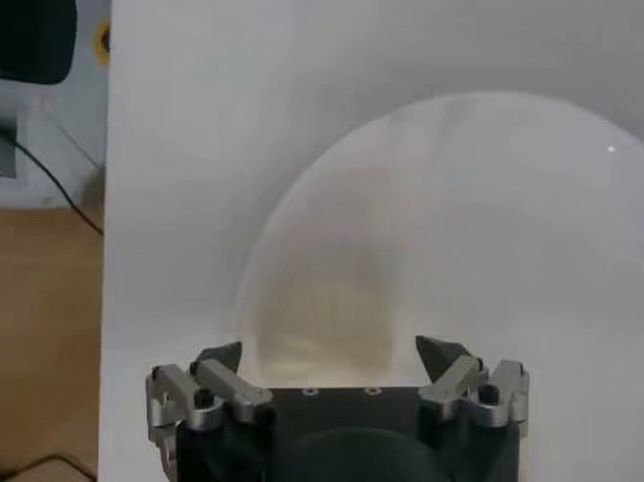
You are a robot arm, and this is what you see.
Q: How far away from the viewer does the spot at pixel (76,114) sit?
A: 76.0 cm, roughly.
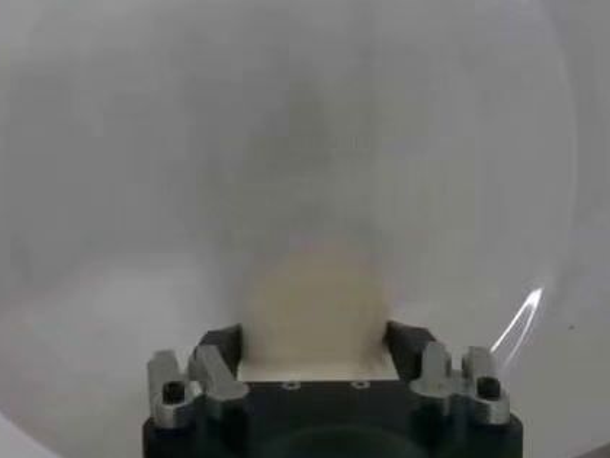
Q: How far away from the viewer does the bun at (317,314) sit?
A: 22.7 cm, roughly.
